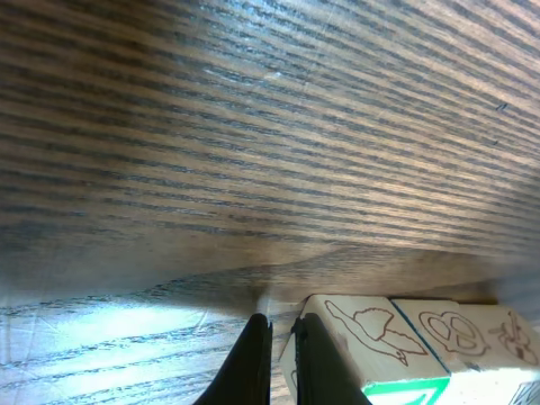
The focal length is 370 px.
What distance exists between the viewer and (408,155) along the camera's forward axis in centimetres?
9.1

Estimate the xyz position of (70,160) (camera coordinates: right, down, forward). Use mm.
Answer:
(-37, -8, 68)

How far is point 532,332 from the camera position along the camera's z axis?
0.13 metres

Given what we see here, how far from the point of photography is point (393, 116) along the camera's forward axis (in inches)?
3.32

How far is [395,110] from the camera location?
0.274 ft

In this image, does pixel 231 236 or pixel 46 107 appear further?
pixel 231 236

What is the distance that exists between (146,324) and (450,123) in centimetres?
9.1

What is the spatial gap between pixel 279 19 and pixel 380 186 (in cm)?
4.8

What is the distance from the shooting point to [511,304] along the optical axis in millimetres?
144

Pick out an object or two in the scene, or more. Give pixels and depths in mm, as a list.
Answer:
- table [258, 135]: 77 mm

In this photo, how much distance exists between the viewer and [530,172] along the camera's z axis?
0.11 meters

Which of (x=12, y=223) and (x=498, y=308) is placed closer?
(x=12, y=223)

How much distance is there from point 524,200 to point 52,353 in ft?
0.46

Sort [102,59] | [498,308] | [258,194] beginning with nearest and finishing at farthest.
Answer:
[102,59] → [258,194] → [498,308]

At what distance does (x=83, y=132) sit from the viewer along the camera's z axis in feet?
0.22

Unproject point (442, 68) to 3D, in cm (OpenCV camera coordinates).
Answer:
(4.0, -3.1, 8.2)

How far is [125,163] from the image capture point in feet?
0.23

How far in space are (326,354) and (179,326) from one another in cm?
4.3
